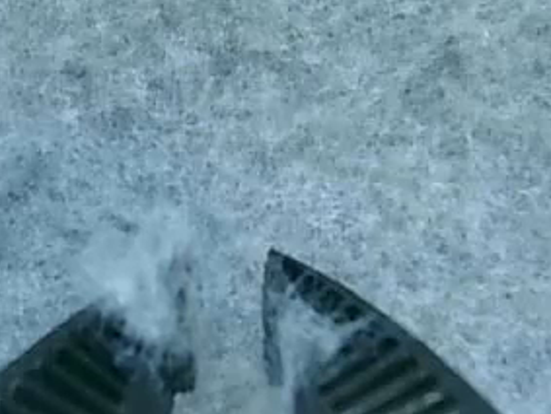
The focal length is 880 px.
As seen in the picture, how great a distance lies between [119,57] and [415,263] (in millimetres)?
55

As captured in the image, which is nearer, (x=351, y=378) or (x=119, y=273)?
(x=351, y=378)

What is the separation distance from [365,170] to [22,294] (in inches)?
2.18

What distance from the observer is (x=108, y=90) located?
13.3 centimetres

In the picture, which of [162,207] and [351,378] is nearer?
[351,378]

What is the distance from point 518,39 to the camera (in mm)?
134

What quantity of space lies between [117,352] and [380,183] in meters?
0.048

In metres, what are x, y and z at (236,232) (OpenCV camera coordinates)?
(-0.006, 0.004, 0.134)

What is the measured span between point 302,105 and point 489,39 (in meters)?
0.030

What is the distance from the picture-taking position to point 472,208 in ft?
0.440

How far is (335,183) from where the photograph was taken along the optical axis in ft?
0.439

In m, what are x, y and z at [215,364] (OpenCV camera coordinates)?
(-0.009, 0.024, 0.133)

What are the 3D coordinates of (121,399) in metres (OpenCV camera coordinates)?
(-0.018, 0.023, 0.105)

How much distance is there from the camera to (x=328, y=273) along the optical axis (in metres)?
0.134

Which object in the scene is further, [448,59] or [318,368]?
[448,59]

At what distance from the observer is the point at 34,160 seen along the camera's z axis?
5.23 inches

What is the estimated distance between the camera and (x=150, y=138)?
133 millimetres

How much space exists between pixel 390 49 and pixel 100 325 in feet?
0.197

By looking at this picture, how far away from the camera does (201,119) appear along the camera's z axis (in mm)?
133

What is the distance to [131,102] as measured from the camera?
13.3 cm
